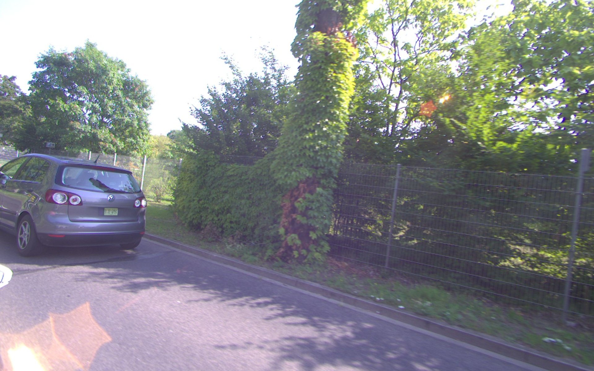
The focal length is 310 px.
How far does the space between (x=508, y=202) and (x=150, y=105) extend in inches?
832

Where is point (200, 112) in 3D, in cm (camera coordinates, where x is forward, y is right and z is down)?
(852, -274, -218)

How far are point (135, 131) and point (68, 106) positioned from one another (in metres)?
4.30

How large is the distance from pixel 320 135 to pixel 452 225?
2970 millimetres

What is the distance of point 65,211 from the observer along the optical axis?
4.20 metres

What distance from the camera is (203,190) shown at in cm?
799

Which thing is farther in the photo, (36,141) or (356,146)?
(36,141)

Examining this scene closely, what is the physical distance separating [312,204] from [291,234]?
672 millimetres

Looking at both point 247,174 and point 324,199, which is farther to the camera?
point 247,174

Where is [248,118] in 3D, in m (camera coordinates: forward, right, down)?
(8.11, -1.32, -1.91)

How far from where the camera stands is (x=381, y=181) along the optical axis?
7949 mm

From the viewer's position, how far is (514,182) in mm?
5001

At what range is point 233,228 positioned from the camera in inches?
323

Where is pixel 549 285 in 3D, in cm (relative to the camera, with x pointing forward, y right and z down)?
(697, 574, 202)

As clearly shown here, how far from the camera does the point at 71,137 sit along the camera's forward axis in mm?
17154

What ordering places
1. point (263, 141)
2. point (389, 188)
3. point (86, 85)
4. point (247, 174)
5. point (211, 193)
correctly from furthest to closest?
point (86, 85) > point (263, 141) > point (211, 193) > point (247, 174) > point (389, 188)

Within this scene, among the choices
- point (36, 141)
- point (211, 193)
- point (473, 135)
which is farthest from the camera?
point (36, 141)

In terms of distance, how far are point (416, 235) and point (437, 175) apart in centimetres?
108

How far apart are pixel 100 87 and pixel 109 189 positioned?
59.9 feet

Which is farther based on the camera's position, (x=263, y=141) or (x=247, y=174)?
(x=263, y=141)

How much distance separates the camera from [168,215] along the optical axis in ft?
34.9

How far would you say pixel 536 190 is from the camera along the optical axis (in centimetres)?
522

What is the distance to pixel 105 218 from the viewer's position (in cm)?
452
